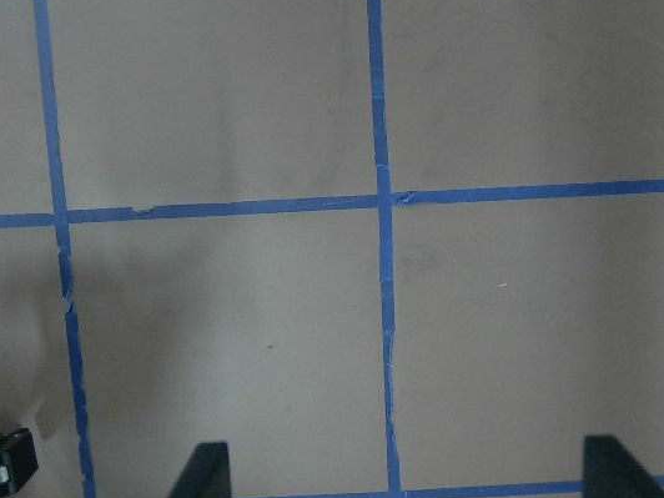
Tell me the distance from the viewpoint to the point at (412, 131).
0.43 meters

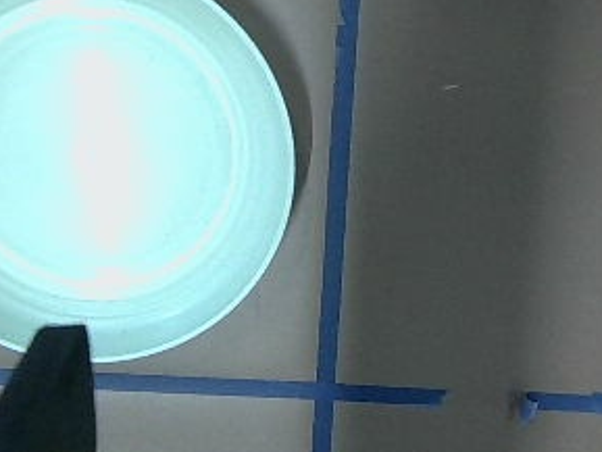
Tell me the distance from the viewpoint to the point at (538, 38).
0.45 meters

